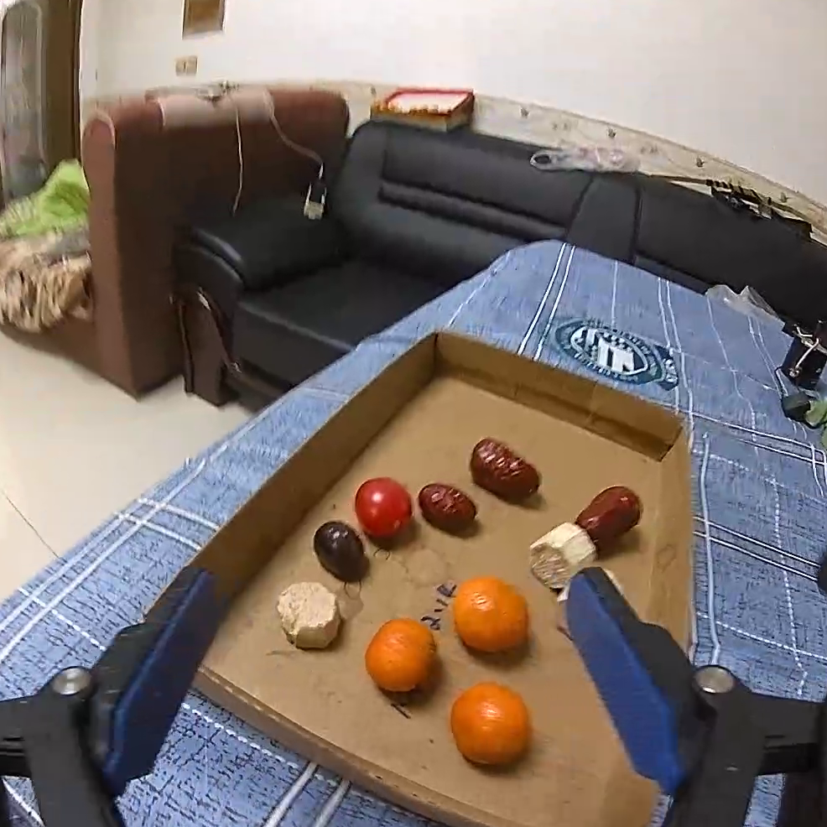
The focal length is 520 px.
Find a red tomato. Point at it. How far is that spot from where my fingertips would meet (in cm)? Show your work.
Where the fingertips would meet: pixel (392, 567), depth ≈ 13.1 cm
Red tomato: pixel (384, 506), depth ≈ 25.2 cm
Ahead = object depth - fingertip depth = 25.2 - 13.1 = 12.1 cm
Right of the fingertips ≈ -0.4 cm
Down from the fingertips ≈ 0.1 cm
Distance = sqrt(ahead^2 + right^2 + down^2) = sqrt(12.1^2 + (-0.4)^2 + 0.1^2) = 12.1 cm
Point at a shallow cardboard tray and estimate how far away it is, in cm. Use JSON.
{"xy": [313, 455], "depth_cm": 27.2}
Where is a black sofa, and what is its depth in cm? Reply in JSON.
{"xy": [481, 221], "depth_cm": 140.7}
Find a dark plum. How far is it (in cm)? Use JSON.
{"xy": [340, 549], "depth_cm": 23.5}
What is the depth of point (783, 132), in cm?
101.3
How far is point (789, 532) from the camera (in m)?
0.300
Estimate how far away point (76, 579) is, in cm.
21.2
